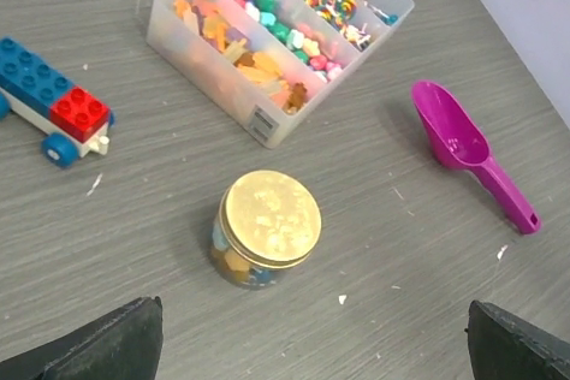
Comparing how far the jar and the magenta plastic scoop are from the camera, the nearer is the jar.
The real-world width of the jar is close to 101 millimetres.
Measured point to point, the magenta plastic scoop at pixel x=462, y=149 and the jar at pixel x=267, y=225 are 315 millimetres apart.
